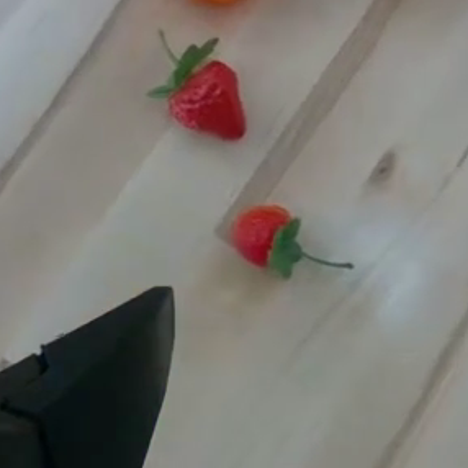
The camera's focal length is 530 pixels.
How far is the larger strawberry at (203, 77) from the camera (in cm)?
21.3
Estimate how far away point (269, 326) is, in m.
0.236
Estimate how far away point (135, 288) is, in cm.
23.5
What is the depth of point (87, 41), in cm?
24.2
